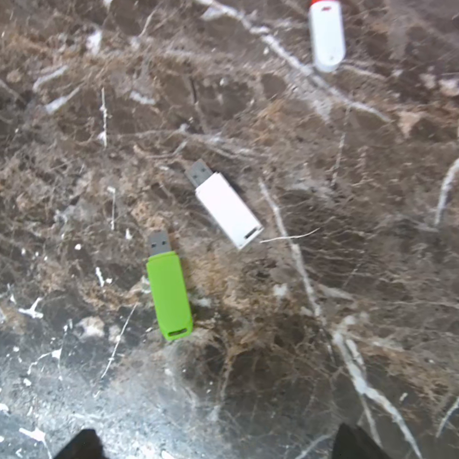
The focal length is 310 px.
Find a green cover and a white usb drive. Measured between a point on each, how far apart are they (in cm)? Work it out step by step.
Green cover: pixel (163, 265), depth: about 17.3 cm
White usb drive: pixel (216, 193), depth: about 17.8 cm
Offset in the image plane: about 4.8 cm
Depth offset = 17.8 - 17.3 = 0.5 cm
Total distance = sqrt(offset in the image plane^2 + depth offset^2) = sqrt(4.8^2 + 0.5^2) = 4.8 cm
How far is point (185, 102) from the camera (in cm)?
19.1
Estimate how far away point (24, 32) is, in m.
0.195
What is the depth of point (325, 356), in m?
0.176
